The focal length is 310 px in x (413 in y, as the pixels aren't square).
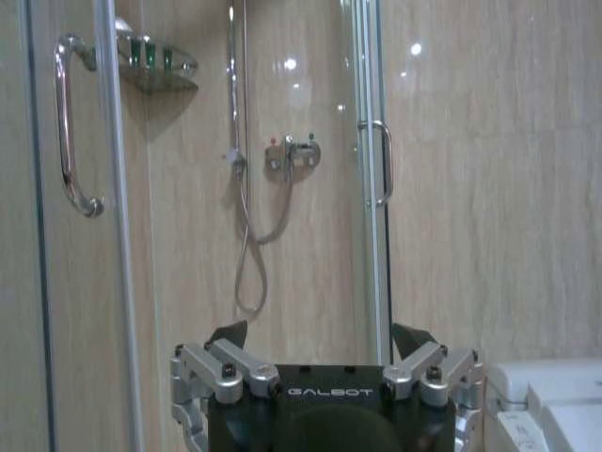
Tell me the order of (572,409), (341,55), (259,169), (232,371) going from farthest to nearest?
1. (259,169)
2. (341,55)
3. (572,409)
4. (232,371)

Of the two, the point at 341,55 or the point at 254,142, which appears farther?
the point at 254,142

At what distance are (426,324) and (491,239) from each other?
0.338m

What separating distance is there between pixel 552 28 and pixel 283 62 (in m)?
0.992

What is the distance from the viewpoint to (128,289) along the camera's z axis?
1.669 ft

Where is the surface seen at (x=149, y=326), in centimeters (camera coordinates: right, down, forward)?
(-60.6, 28.4, 118.6)

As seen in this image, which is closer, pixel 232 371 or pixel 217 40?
pixel 232 371

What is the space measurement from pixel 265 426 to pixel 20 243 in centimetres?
80.9

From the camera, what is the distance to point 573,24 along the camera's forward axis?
1129 mm

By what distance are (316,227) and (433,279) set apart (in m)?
0.464

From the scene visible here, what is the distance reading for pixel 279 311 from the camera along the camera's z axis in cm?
119.3

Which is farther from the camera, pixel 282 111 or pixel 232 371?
pixel 282 111

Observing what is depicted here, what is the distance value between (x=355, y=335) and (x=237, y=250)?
20.19 inches

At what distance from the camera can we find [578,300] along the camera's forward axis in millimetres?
1135

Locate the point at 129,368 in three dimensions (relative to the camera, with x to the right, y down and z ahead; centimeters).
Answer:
(-28.9, 17.2, 50.2)

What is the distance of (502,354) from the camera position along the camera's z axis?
1.151m

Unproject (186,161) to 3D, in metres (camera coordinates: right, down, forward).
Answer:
(-0.469, -0.196, 1.210)

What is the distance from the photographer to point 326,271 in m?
1.181

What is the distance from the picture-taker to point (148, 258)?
1.196 meters

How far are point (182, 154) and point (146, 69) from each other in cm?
25.3

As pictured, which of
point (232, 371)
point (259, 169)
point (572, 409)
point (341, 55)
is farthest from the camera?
point (259, 169)

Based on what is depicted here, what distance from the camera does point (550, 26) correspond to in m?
1.135

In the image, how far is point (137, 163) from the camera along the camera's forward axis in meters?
1.165
